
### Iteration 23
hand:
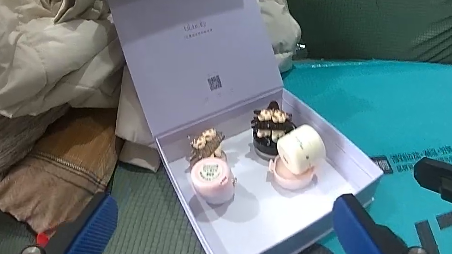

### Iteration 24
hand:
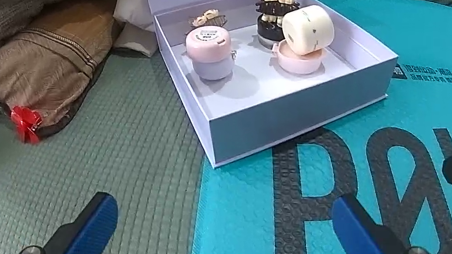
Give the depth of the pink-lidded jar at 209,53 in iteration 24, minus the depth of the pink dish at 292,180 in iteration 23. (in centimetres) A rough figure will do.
-6 cm
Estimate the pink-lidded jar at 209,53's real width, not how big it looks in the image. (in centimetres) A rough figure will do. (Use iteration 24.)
about 5 cm
